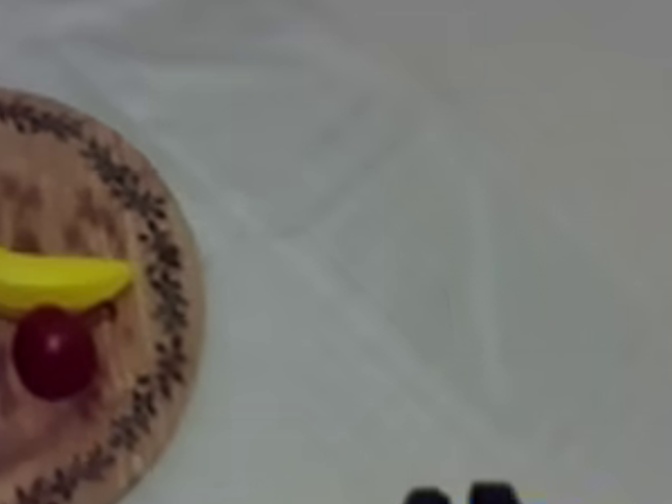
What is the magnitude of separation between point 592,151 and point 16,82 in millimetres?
400

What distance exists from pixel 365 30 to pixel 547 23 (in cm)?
15.5

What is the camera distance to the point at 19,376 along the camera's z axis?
1.515 ft

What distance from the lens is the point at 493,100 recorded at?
621 millimetres

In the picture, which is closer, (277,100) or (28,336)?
(28,336)

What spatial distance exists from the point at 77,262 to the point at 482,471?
0.872 ft

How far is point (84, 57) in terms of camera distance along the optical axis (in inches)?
23.10

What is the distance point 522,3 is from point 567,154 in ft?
0.37

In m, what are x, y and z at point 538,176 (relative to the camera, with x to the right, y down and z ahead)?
(0.146, -0.055, 0.622)

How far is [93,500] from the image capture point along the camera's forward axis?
0.43 meters

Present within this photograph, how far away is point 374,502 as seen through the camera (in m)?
0.48

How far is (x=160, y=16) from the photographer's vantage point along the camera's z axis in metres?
0.62

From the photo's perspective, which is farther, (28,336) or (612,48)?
(612,48)

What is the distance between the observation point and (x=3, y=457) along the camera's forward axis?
17.33 inches

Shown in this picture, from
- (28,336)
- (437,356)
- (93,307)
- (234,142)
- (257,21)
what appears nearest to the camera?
(28,336)

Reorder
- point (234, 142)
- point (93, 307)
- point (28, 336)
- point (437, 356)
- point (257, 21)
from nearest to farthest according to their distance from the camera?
point (28, 336), point (93, 307), point (437, 356), point (234, 142), point (257, 21)

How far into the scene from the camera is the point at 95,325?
490 mm

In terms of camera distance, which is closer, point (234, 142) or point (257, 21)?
point (234, 142)

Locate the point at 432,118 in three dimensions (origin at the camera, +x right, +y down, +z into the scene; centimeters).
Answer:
(7.0, -9.8, 63.4)

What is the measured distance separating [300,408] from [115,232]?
15.3cm

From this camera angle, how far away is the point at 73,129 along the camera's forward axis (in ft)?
1.80

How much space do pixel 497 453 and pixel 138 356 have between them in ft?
0.73

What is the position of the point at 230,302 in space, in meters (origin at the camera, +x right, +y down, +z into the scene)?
(-0.063, 0.030, 0.523)
